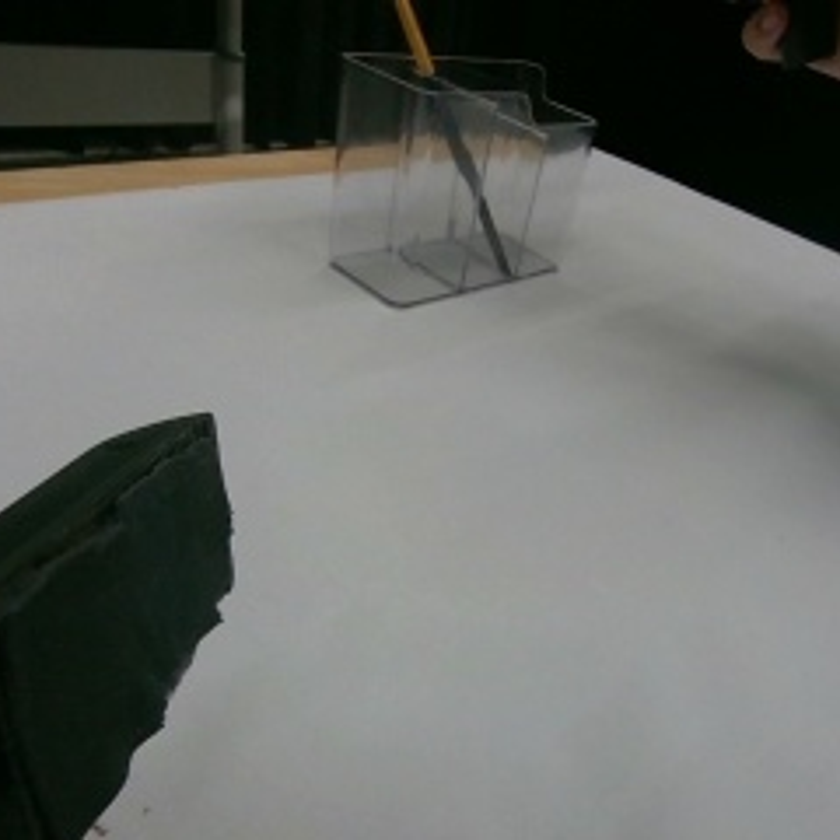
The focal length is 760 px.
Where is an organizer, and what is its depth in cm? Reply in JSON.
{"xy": [386, 173], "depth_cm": 34.4}
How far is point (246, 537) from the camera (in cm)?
22.8
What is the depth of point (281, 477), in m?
0.253
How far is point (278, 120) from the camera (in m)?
2.216
